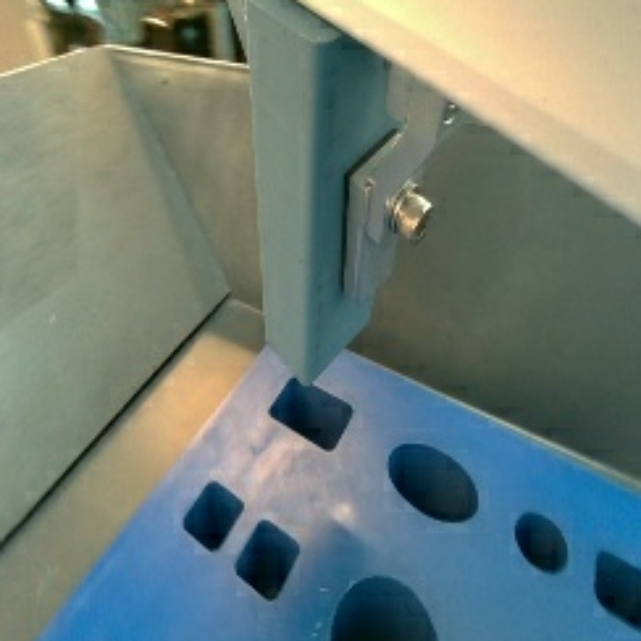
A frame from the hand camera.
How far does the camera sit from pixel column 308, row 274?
around 129 mm
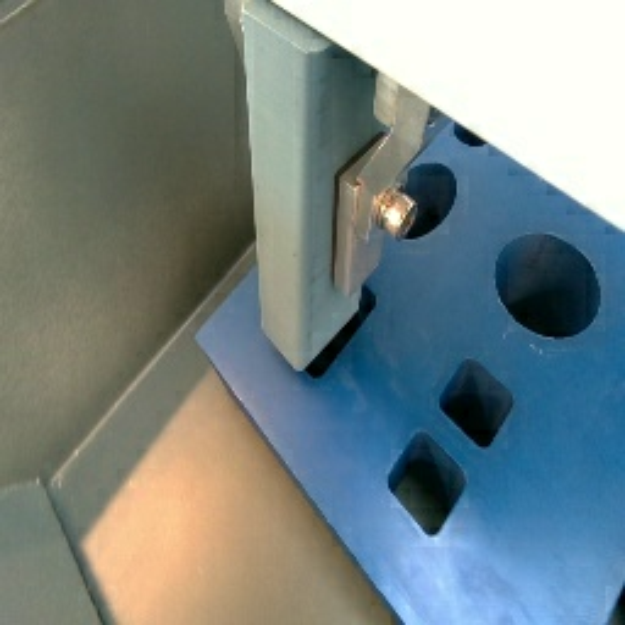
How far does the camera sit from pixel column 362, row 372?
around 164 mm
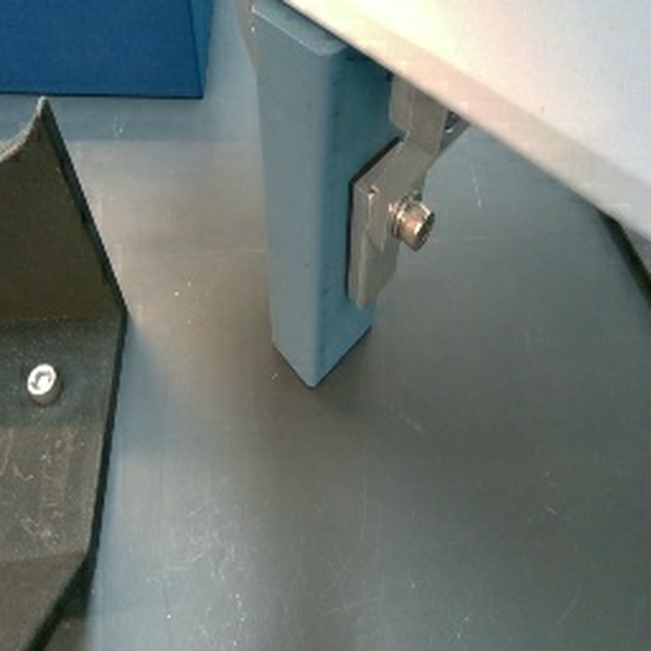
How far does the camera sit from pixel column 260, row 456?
around 148 mm
